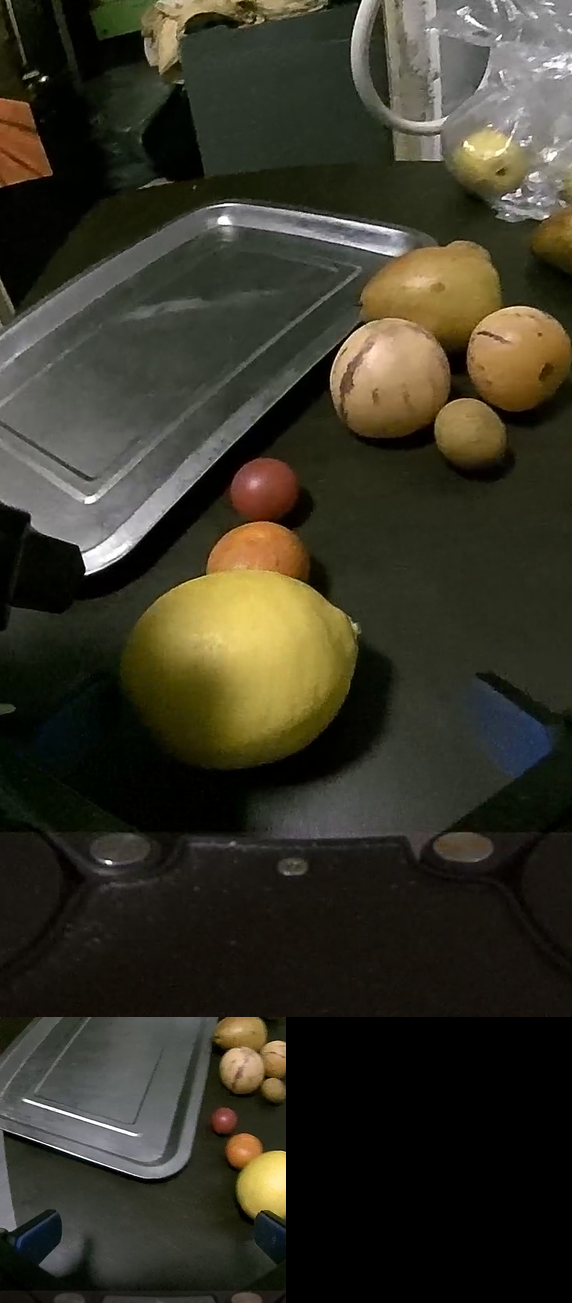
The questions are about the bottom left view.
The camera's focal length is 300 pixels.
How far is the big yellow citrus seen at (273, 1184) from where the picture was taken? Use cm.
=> 20.4
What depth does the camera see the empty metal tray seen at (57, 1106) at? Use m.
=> 0.269
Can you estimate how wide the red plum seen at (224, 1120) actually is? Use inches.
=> 1.0
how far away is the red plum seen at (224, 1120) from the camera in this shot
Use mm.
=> 270
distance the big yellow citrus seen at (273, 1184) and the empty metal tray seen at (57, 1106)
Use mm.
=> 198
